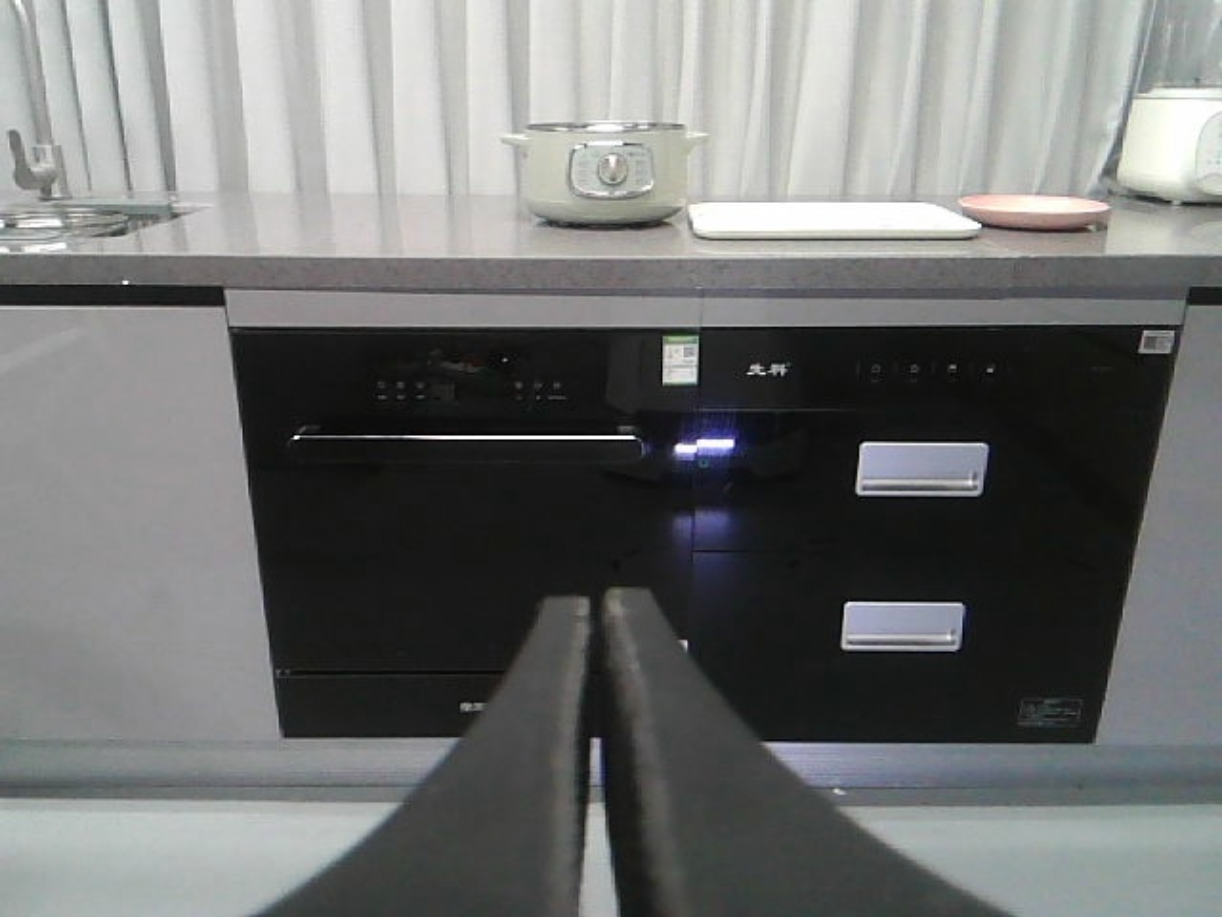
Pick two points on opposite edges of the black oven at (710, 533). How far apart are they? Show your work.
True span ≈ 117.3 cm
Endpoints: (256, 533), (1135, 533)
Apparent span = 1135 - 256 = 879 px
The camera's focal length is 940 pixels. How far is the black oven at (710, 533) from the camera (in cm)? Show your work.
Depth = focal length * true span / apparent span = 940 * 117.3 / 879 = 125.4 cm
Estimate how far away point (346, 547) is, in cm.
128.0
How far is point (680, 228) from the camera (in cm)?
134.4
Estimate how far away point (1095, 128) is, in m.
1.697
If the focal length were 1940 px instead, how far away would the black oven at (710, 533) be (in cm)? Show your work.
Depth = focal length * true span / apparent span = 1940 * 117.3 / 879 = 258.9 cm
